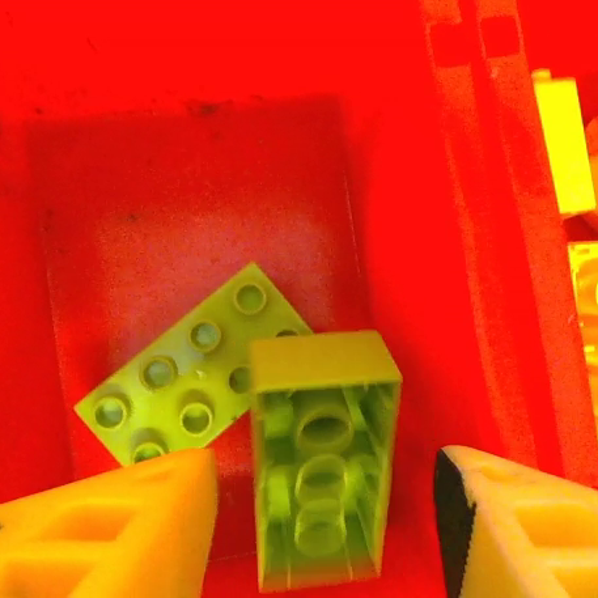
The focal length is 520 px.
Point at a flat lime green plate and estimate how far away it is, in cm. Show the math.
Position in the image: (182, 389)
Opposite edges: (109, 450), (288, 304)
Size in the image = √((288 − 109)² + (450 − 304)²) = 231 px
True size ≈ 6.2 cm
Distance from the camera = focal length × true size / size in the image = 520 × 6.2 / 231 = 14.0 cm
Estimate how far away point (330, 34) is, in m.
0.130
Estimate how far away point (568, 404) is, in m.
0.093
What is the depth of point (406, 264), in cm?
12.7
